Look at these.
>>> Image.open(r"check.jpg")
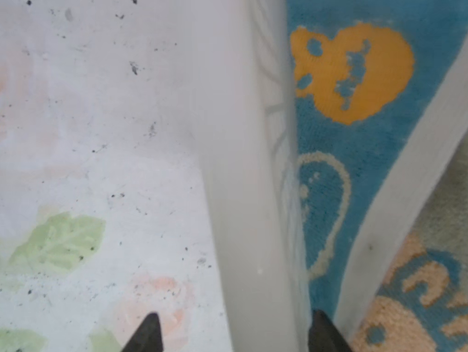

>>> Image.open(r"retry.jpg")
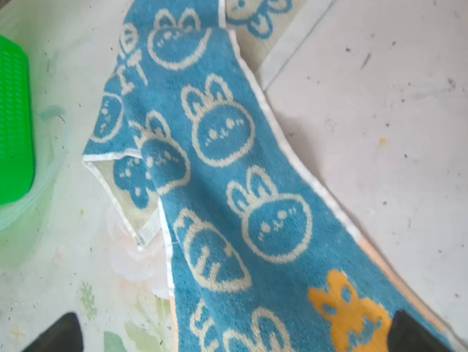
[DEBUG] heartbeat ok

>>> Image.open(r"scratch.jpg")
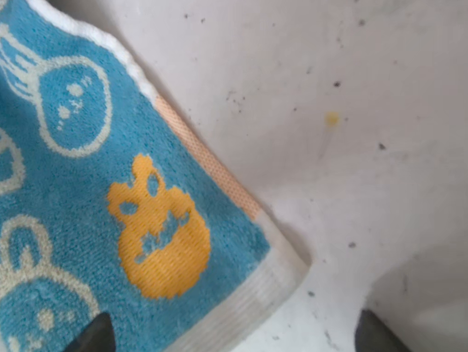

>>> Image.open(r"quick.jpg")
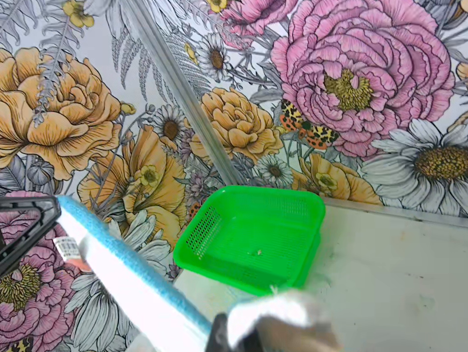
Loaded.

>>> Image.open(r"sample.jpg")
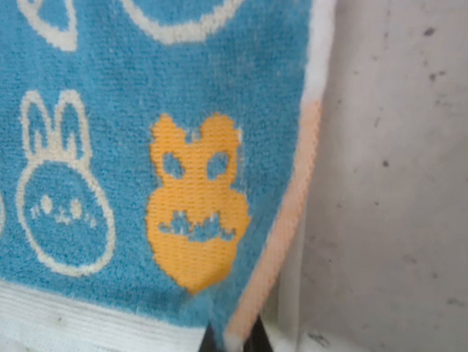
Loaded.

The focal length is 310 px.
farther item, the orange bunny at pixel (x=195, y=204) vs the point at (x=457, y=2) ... orange bunny at pixel (x=195, y=204)
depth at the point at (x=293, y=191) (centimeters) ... 9.0
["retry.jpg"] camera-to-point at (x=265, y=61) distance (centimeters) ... 23.7
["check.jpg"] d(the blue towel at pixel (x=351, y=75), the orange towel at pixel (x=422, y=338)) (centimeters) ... 9.5
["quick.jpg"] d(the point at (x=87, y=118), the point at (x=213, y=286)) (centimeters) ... 50.2
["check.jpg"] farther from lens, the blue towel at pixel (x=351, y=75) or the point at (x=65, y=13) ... point at (x=65, y=13)
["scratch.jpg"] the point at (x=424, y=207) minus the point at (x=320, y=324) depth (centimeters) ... -2.5
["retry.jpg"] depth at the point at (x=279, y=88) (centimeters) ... 23.1
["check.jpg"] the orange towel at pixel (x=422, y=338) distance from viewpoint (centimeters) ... 12.0
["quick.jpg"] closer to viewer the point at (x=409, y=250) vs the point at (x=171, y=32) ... point at (x=409, y=250)
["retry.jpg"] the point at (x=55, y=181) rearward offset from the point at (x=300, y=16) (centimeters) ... 14.1
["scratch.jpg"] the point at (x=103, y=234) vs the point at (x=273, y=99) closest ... point at (x=273, y=99)
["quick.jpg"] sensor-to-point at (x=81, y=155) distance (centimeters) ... 74.5
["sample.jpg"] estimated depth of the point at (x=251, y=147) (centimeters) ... 9.1
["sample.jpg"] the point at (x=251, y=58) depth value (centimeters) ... 8.4
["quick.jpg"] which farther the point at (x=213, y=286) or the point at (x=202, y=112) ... point at (x=202, y=112)
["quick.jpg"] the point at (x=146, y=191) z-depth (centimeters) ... 88.1
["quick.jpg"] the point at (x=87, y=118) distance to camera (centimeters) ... 74.7
